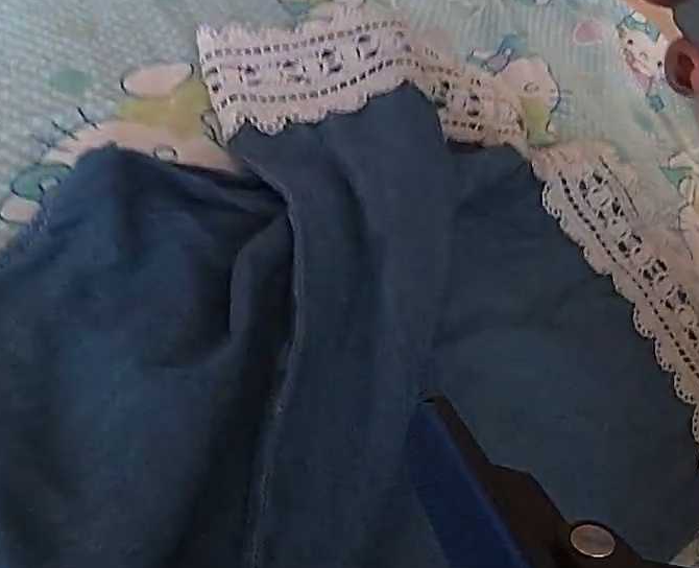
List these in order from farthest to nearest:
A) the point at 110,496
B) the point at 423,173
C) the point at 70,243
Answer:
the point at 423,173, the point at 70,243, the point at 110,496

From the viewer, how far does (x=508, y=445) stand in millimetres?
227

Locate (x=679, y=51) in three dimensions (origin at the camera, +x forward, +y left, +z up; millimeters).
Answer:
(173, -107, 68)

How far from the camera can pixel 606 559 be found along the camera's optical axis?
7.7 centimetres

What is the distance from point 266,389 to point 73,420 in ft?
0.191

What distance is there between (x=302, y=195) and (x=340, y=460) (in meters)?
0.091

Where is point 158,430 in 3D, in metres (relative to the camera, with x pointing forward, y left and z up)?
(0.178, 0.054, -0.043)

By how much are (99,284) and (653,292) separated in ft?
0.851

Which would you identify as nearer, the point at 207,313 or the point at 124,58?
the point at 207,313

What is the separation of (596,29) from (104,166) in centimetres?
40.5

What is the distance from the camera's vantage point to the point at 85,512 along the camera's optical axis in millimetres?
160

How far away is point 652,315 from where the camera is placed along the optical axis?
29.3cm

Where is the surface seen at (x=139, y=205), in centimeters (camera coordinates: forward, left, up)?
(20.8, 7.1, 2.7)

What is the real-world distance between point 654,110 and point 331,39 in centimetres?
29.6

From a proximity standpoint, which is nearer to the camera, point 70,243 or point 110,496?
point 110,496

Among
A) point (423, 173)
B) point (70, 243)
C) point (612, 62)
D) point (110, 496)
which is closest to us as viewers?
point (110, 496)

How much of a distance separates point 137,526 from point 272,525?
0.040 m

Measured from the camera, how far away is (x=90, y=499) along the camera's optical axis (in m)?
0.162

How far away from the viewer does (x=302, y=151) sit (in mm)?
250

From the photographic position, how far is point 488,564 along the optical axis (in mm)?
86

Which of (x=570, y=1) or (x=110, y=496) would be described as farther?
(x=570, y=1)

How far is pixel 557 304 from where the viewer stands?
0.276 meters

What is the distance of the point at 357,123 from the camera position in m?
0.263
